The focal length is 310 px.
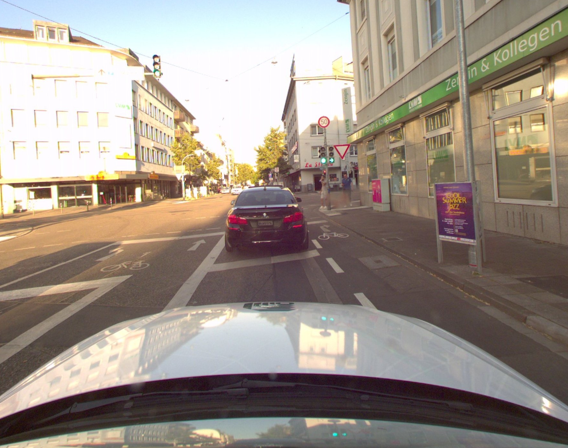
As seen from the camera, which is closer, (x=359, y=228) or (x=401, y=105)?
(x=359, y=228)

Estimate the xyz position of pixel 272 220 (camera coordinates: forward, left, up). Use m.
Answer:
(6.37, 0.26, 0.09)

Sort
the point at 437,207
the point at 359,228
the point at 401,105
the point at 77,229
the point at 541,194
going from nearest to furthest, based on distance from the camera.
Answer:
1. the point at 437,207
2. the point at 541,194
3. the point at 359,228
4. the point at 401,105
5. the point at 77,229

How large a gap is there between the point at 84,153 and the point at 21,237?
25.6 m

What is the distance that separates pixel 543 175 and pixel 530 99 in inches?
55.5

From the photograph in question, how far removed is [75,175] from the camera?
29.6 meters

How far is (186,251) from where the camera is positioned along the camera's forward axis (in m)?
7.34

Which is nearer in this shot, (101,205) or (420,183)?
(420,183)

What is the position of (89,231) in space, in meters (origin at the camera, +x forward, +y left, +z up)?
(11.57, 7.47, -0.27)

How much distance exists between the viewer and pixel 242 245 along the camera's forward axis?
21.0 ft

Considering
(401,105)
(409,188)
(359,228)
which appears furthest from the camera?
(409,188)

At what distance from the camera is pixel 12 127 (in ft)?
88.3

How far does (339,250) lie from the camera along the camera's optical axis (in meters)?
6.94

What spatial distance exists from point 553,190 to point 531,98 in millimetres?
1713

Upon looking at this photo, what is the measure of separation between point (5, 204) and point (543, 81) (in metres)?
37.5

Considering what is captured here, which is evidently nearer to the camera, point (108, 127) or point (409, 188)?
point (409, 188)

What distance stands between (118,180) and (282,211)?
109 ft

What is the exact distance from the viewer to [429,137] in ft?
31.2

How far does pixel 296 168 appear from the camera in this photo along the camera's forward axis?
4832cm

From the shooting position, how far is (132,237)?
951 cm

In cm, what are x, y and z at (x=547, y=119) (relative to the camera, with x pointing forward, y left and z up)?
(562, -463, 185)

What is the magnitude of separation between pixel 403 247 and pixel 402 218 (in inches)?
173

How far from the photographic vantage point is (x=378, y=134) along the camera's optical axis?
44.2 ft
